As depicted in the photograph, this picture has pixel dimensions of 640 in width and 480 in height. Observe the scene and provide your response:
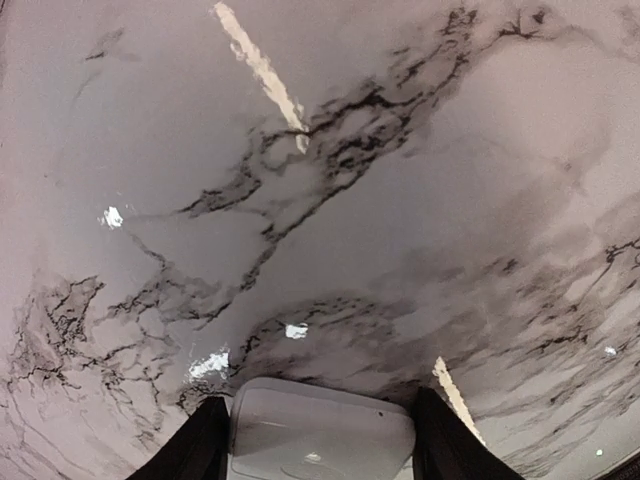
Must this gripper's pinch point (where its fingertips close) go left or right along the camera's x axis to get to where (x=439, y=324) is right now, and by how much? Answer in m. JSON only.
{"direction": "right", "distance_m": 0.031}

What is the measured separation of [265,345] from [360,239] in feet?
0.13

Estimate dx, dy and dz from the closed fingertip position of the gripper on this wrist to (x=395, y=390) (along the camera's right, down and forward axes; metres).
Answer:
(0.022, -0.006, 0.000)

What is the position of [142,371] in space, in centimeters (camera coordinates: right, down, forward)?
(-5.8, 4.6, 10.2)

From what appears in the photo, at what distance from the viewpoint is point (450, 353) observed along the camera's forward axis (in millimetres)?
87

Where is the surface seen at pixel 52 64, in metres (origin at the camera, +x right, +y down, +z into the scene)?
(-0.074, -0.049, 0.070)

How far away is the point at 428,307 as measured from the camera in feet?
0.27

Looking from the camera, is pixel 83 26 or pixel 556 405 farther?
pixel 556 405

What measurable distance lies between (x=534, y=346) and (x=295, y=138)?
0.09m

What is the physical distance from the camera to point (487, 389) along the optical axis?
0.09 metres

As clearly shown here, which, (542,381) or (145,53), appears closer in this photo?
(145,53)

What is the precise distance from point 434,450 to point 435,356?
0.087 ft

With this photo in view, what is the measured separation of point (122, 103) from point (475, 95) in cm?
8.3

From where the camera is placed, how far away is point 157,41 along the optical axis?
0.07m

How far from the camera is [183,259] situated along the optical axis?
0.09 metres

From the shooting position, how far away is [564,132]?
2.54 inches

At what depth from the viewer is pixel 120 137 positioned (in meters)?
0.08

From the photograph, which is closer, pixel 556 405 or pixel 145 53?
pixel 145 53

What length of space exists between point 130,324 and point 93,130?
5.9 centimetres

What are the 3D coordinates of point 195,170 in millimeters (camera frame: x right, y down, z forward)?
(-27, -16, 77)

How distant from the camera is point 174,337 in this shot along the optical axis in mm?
95

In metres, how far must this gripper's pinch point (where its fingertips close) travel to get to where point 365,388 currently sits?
0.01

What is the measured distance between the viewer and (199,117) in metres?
0.07

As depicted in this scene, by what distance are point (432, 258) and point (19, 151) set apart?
0.13m

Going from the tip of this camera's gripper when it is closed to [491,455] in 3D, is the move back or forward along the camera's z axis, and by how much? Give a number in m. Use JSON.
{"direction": "back", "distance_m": 0.037}
